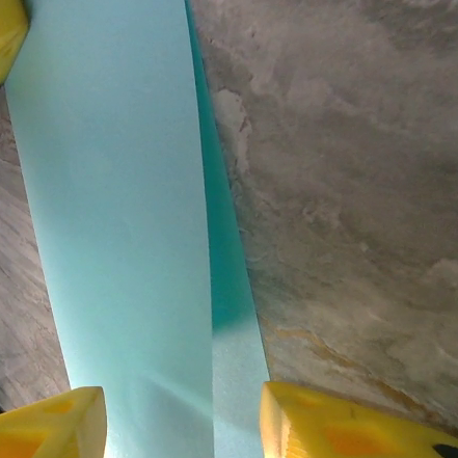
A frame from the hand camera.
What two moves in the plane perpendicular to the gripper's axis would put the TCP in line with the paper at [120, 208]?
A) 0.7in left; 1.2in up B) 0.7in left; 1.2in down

A

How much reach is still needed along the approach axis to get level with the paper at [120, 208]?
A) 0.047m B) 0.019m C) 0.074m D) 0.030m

A

